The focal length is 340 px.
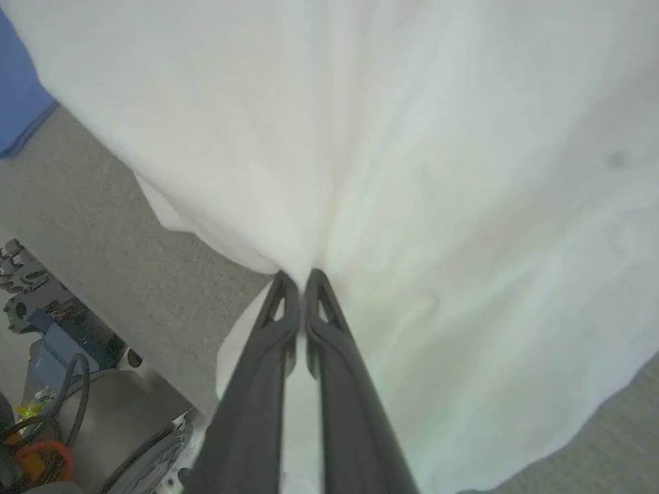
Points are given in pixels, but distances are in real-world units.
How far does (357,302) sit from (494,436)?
0.063 metres

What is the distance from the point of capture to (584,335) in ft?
0.371

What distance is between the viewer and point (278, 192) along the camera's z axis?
0.126 m

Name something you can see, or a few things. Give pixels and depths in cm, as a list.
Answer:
- garment [397, 171]: 12.0 cm

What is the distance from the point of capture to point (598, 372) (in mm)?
110

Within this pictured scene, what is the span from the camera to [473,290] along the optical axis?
117 millimetres

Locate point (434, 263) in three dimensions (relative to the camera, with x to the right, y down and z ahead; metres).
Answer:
(0.036, 0.006, 0.121)

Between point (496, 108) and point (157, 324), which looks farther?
point (157, 324)

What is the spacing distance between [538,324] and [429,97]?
0.082 m

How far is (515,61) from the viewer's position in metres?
0.120

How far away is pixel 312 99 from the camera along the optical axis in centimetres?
12.9

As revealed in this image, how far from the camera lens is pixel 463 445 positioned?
0.121 metres

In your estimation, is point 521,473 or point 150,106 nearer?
point 521,473

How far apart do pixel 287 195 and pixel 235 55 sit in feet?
0.214

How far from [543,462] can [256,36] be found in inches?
7.25

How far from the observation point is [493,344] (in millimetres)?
116

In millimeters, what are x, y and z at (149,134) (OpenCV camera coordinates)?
(-77, -48, 137)

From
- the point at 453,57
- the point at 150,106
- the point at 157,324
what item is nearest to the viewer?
the point at 453,57
